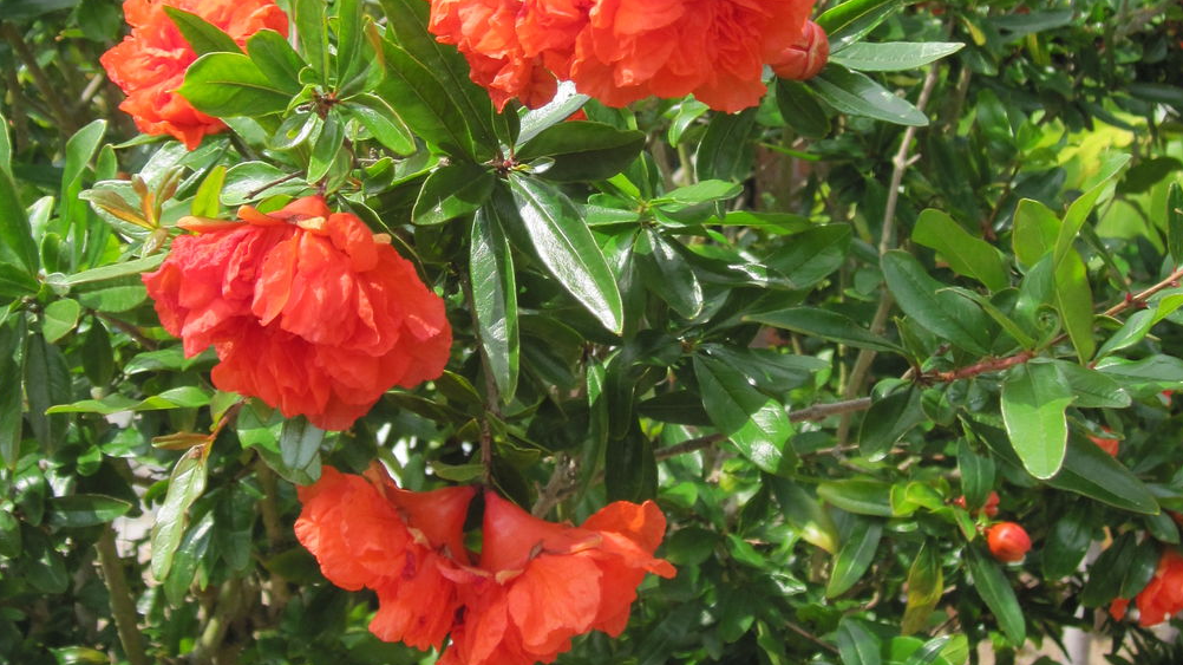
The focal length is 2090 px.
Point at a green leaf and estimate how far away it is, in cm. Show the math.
Position in the image: (496, 299)
Opposite edges: (484, 206), (507, 403)
Size in the image = √((507 - 484)² + (403 - 206)²) = 198 px
True size ≈ 6.5 cm
Depth = focal length × true size / size in the image = 2090 × 6.5 / 198 = 68.6 cm
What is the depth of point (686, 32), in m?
0.63
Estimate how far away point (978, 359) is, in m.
0.77
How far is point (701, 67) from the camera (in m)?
0.64
